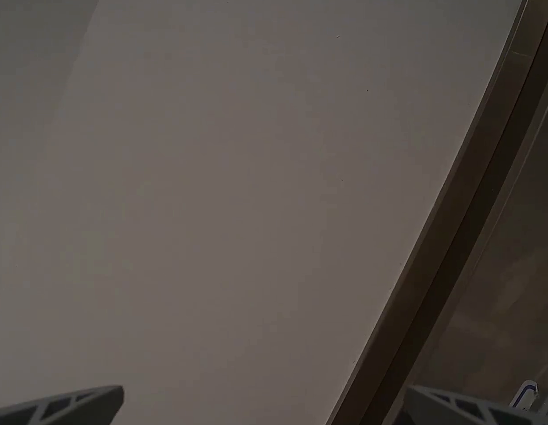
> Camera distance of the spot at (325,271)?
32.3cm
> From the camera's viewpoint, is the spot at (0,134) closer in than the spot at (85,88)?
no
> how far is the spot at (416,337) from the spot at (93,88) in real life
29.2cm
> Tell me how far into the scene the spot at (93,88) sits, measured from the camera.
30.3cm
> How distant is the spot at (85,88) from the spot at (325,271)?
21.7cm
